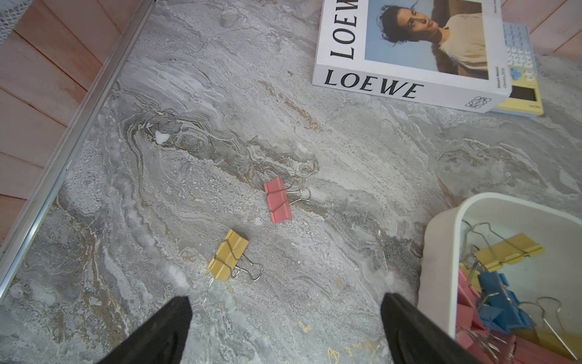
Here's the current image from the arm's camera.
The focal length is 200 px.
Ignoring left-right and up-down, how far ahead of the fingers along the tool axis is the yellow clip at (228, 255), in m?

About 0.112 metres.

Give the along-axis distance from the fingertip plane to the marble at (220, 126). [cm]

Approx. 23.7 centimetres.

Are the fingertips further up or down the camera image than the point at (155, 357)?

In the camera image, the fingertips appear further up.

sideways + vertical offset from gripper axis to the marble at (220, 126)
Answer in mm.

You'd move 94 millimetres to the left and 27 millimetres up.

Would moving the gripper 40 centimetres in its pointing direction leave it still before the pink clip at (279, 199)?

No.

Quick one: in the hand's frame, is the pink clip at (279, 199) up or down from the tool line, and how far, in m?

Move the gripper 0.041 metres down.

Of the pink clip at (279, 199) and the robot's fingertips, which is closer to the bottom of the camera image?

The robot's fingertips are closer to the bottom edge than the pink clip at (279, 199).

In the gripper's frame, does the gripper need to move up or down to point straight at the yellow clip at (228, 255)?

It's down.

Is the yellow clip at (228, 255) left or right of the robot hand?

I'm going with left.

